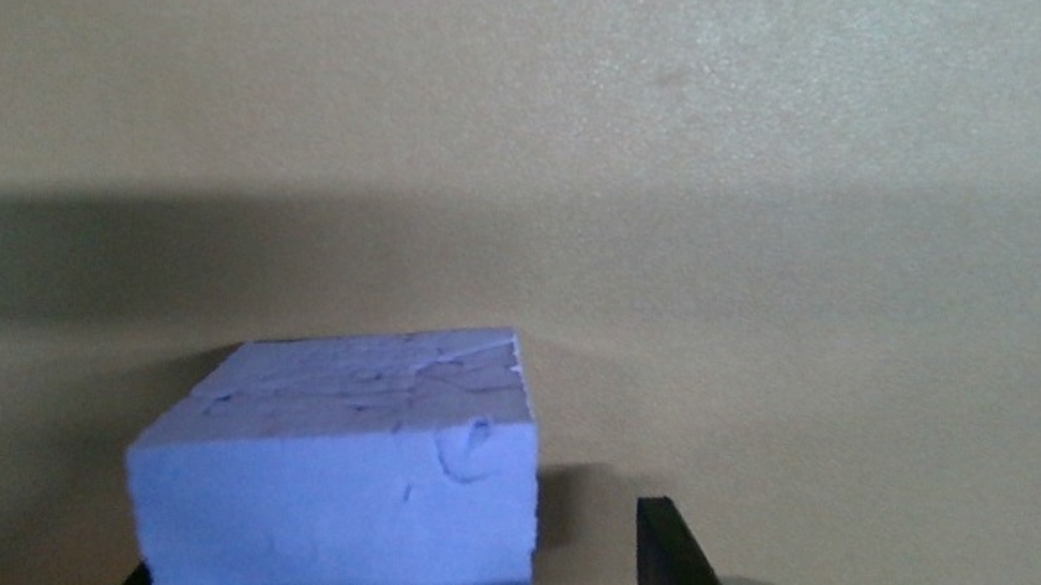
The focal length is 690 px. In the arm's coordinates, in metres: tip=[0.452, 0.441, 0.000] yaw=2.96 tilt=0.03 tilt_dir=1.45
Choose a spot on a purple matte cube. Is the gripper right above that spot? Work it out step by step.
Purple matte cube: pixel (346, 487)
Going straight down, the gripper lands at: (436, 508)
Error right in the picture ≈ -0.009 m
Error up in the picture ≈ 0.035 m
Picture right, in the arm's axes = (cos(yaw), sin(yaw)) = (cos(2.96), sin(2.96)) = (-0.984, 0.181)
Picture up, in the arm's axes = (-sin(yaw), cos(yaw)) = (-0.181, -0.984)
Move = error right * picture right + error up * picture up = -0.009 * (-0.984, 0.181) + 0.035 * (-0.181, -0.984) = (0.003, -0.036) m
Goal = tip + move = (0.452, 0.441) + (0.003, -0.036) = (0.455, 0.405) m
Distance to move = sqrt(0.003^2 + (-0.036)^2) = 0.036 m
Lined up (within 0.02 m)? 0.036 >= 0.02, so no
